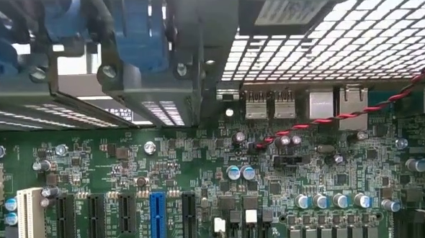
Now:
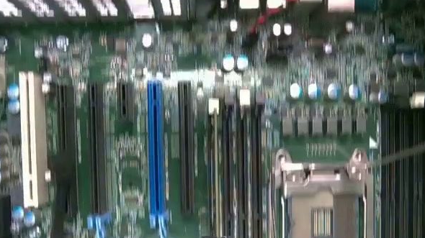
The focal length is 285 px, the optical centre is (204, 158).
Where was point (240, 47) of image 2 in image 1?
[247, 154]
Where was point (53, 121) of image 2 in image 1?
[52, 230]
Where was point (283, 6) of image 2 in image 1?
[292, 116]
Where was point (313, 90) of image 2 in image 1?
[323, 199]
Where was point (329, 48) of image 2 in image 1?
[339, 158]
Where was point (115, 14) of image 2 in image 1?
[116, 125]
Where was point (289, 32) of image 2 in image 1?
[298, 141]
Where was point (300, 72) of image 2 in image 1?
[309, 177]
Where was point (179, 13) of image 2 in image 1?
[182, 123]
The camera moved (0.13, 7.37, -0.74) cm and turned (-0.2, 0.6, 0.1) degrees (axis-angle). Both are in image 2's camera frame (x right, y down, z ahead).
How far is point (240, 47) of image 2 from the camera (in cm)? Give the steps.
Match in image 1: (247, 154)
Lens distortion: small
Without the rotation = (247, 154) rotated by (0.2, -0.6, -0.1) degrees = (244, 153)
Parallax in y = 153 - 47 = 106 px
Pixels from centre = 153 - 158 = -5 px
Depth = (focal length * move down - pixels from centre * move ahead) / parallax = (285 * 7.37 - (-5) * (-0.74)) / 106 = (2100.45 - 3.7) / 106 = 2096.75 / 106 = 19.8 cm
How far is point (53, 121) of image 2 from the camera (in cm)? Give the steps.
Match in image 1: (52, 230)
Lens distortion: small
Without the rotation = (52, 230) rotated by (0.2, -0.6, -0.1) degrees = (48, 230)
Parallax in y = 230 - 121 = 109 px
Pixels from centre = 230 - 158 = 72 px
Depth = (focal length * move down - pixels from centre * move ahead) / parallax = (285 * 7.37 - 72 * (-0.74)) / 109 = (2100.45 - (-53.28)) / 109 = 2153.73 / 109 = 19.8 cm
